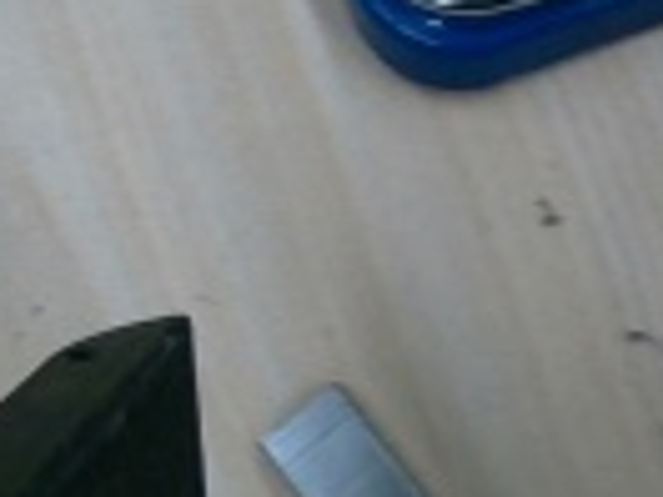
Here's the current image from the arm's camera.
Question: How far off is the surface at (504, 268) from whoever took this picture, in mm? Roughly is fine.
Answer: 146 mm.

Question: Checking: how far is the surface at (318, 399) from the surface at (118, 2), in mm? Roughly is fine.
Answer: 63 mm.

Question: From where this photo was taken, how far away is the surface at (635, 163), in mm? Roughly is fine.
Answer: 146 mm.

